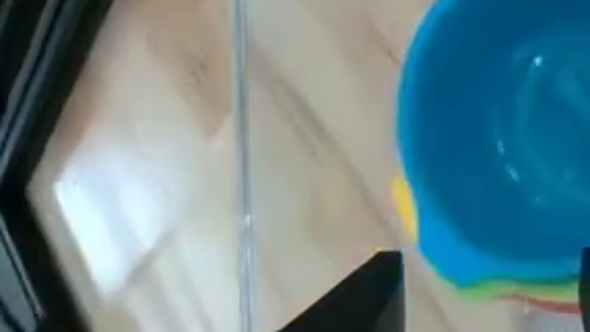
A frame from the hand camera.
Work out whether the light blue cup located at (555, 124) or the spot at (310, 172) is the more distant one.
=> the spot at (310, 172)
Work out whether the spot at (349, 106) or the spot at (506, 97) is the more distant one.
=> the spot at (349, 106)
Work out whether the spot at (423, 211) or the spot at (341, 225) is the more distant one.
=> the spot at (341, 225)
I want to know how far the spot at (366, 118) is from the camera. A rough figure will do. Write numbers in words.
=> twenty-six centimetres
